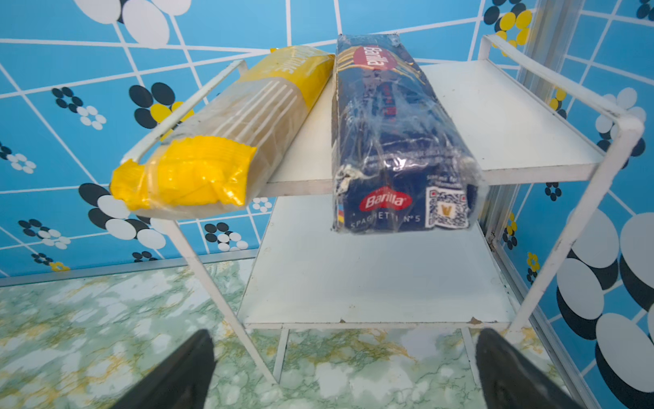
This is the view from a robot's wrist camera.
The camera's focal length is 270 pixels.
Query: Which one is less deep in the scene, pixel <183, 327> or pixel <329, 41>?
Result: pixel <329, 41>
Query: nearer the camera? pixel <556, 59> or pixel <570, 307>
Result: pixel <556, 59>
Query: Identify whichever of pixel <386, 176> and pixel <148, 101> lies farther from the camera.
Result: pixel <148, 101>
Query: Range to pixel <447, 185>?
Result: 0.111m
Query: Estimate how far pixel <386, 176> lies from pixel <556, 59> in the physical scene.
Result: 0.403m
